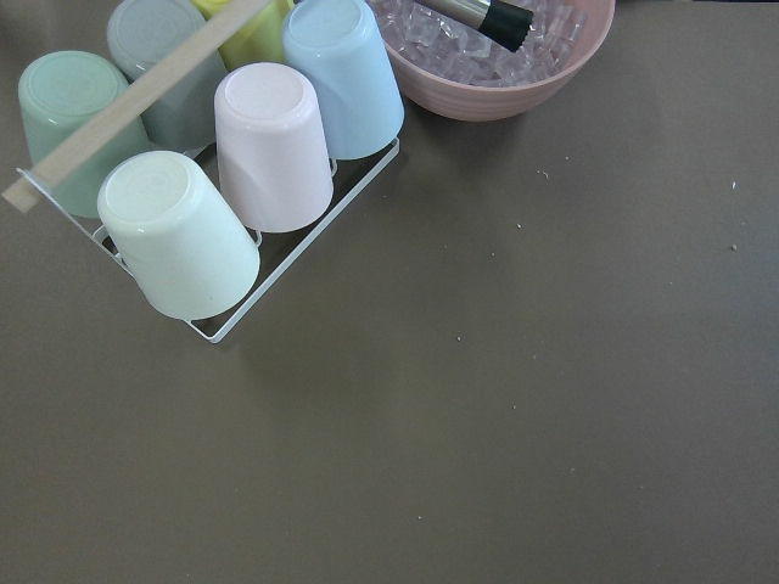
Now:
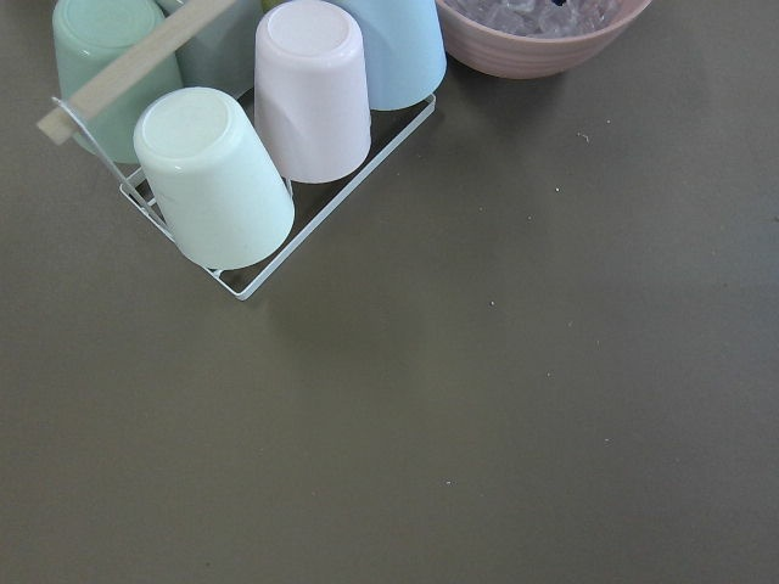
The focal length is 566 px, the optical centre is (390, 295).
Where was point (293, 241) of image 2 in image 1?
[263, 285]
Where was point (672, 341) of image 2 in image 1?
[633, 371]
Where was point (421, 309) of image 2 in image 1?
[389, 347]
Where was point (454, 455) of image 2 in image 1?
[424, 490]
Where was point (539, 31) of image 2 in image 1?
[496, 75]
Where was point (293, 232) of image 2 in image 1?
[261, 278]
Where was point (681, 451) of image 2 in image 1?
[644, 479]
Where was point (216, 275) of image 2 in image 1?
[187, 321]
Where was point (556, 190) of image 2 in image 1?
[518, 226]
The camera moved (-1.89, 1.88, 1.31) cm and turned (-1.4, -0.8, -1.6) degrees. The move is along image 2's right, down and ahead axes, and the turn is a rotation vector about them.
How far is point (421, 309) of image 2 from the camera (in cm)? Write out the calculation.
Same point in image 1: (389, 347)
Lens distortion: small
Corrected for the turn = (389, 347) rotated by (1.4, 0.8, 1.6) degrees = (396, 333)
Shift in x = 396 - 421 = -25 px
Pixels from centre = 396 - 390 = 6 px
Depth = (focal length * move right - pixels from centre * move ahead) / shift = (566 * (-1.89) - 6 * 1.31) / (-25) = (-1069.74 - 7.86) / (-25) = -1077.6 / (-25) = 43.1 cm
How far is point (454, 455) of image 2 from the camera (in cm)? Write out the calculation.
Same point in image 1: (424, 490)
Lens distortion: small
Corrected for the turn = (424, 490) rotated by (1.4, 0.8, 1.6) degrees = (426, 476)
Shift in x = 426 - 454 = -28 px
Pixels from centre = 426 - 390 = 36 px
Depth = (focal length * move right - pixels from centre * move ahead) / shift = (566 * (-1.89) - 36 * 1.31) / (-28) = (-1069.74 - 47.16) / (-28) = -1116.9 / (-28) = 39.9 cm
